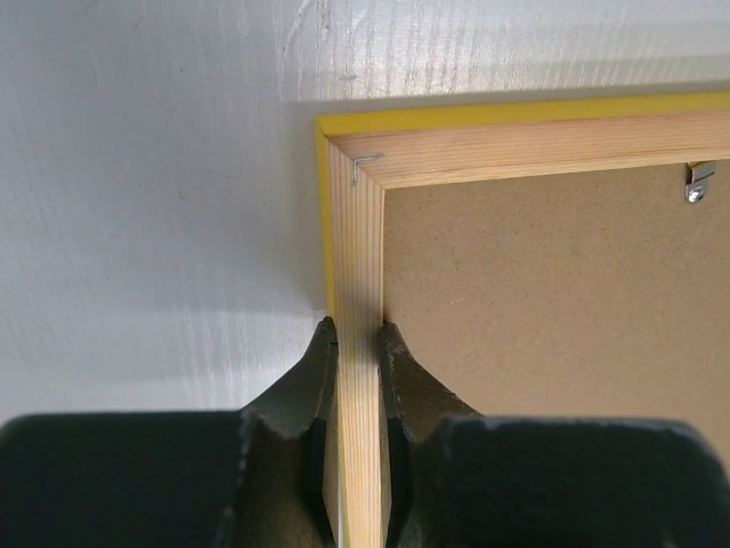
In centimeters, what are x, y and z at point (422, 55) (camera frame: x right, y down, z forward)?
(1.8, -5.7, 11.1)

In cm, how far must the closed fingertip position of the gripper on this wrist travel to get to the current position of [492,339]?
5.3

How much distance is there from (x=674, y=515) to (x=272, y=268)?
0.391 ft

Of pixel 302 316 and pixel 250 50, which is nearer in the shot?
pixel 250 50

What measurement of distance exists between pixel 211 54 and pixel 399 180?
56 millimetres

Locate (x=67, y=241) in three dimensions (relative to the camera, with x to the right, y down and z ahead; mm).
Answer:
(-75, -12, 121)

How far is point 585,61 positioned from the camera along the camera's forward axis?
0.392 ft

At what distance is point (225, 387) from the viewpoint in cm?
16.2

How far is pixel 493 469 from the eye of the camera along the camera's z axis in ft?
0.104

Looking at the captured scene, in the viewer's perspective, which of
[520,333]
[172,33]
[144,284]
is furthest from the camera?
[520,333]

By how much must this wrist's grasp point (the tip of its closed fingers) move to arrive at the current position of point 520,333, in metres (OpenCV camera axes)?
(0.062, 0.000, 0.011)

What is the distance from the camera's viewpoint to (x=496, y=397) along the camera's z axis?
0.175 metres

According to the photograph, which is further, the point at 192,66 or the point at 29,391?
the point at 29,391

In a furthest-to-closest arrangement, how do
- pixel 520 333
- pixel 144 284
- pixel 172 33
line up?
pixel 520 333 → pixel 144 284 → pixel 172 33

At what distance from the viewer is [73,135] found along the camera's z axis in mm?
107

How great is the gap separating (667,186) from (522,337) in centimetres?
6.7

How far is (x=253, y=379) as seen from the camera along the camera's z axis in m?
0.162

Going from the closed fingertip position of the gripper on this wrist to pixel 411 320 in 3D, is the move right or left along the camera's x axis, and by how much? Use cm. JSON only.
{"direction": "right", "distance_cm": 2.1}

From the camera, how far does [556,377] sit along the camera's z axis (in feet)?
0.571

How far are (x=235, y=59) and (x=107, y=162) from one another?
4.0cm

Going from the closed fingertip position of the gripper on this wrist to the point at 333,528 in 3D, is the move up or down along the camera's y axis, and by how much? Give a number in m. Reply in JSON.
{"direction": "down", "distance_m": 0.024}

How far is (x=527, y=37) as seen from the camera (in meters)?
0.112

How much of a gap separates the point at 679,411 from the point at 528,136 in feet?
0.512

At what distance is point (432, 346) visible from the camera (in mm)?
157

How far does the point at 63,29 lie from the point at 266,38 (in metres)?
0.041

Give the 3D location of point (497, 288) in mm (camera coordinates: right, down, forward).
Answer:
(48, 1, 148)
